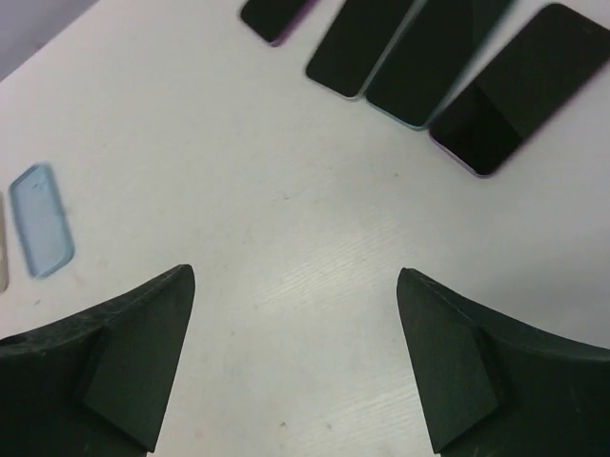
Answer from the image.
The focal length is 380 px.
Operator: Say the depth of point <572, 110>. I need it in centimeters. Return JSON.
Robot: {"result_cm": 29.4}
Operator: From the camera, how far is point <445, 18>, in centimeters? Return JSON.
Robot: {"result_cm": 32.7}
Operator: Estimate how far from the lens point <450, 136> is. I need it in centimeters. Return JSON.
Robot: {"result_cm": 32.3}
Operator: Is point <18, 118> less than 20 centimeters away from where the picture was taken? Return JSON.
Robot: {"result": false}
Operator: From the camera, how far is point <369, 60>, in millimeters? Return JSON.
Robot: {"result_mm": 350}
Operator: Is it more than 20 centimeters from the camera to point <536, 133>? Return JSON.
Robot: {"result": true}
